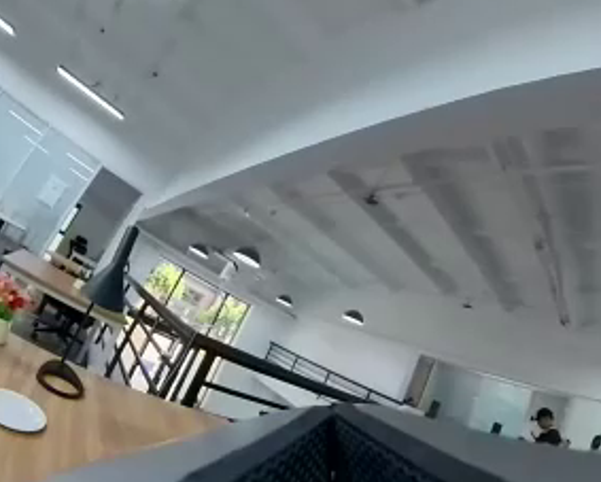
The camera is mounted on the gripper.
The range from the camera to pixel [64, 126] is 4.81 meters.
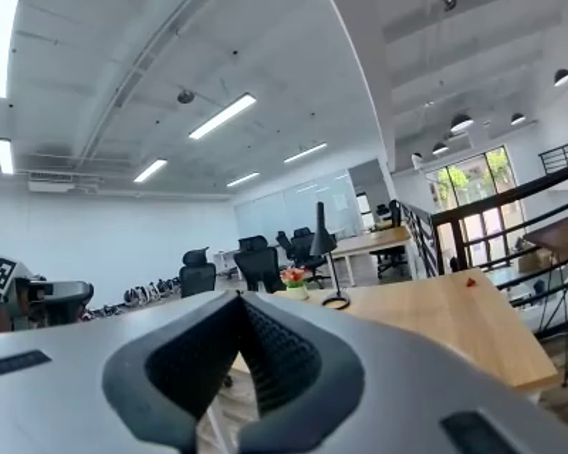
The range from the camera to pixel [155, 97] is 2.70 meters.
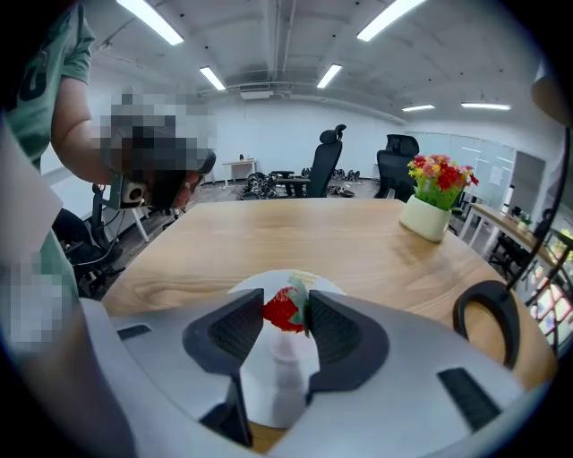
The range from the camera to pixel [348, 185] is 4.14 meters.
